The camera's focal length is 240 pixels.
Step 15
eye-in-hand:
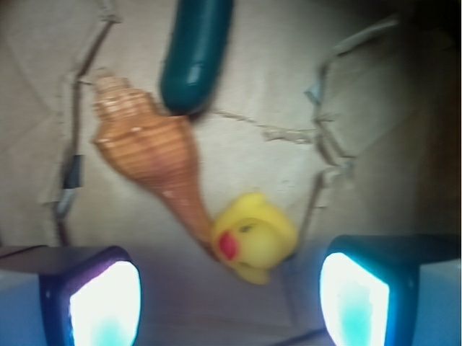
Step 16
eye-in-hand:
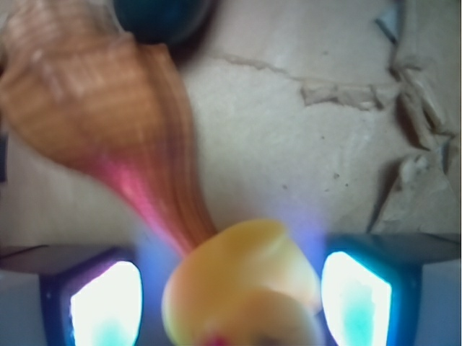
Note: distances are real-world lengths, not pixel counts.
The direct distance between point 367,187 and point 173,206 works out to 4.9 cm.
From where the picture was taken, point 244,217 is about 6.1 cm away.
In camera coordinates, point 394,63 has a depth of 5.7 cm.
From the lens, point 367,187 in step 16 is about 5.9 cm away.
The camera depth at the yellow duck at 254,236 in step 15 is 8.5 cm.
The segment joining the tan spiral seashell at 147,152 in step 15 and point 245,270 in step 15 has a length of 5.6 cm.
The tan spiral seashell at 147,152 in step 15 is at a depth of 7.8 cm.
